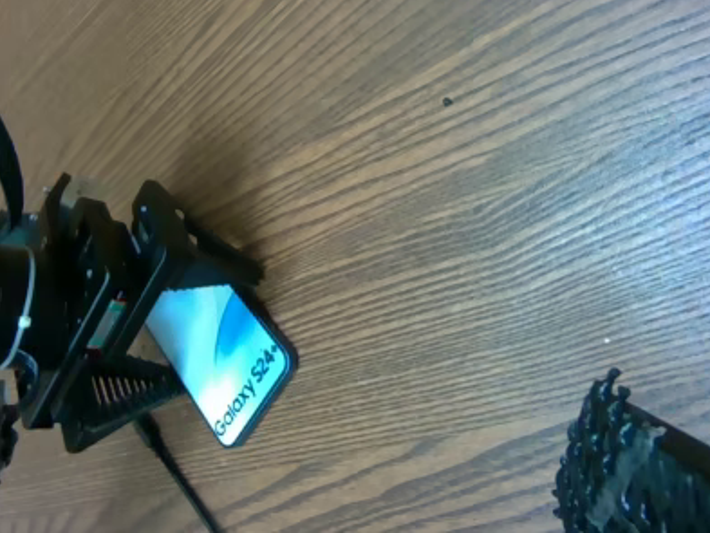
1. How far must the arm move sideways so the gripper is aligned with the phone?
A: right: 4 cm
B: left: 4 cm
B
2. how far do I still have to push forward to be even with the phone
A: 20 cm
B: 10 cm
A
